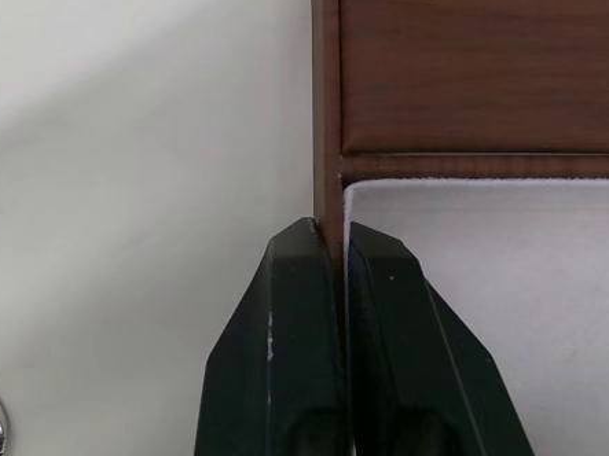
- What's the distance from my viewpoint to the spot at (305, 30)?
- 12.0 cm
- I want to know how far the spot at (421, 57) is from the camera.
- 9.1 cm
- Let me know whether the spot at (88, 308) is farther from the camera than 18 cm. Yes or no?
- No
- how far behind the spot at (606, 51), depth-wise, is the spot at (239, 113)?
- 2.0 cm
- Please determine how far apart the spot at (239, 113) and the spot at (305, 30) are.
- 2.5 cm
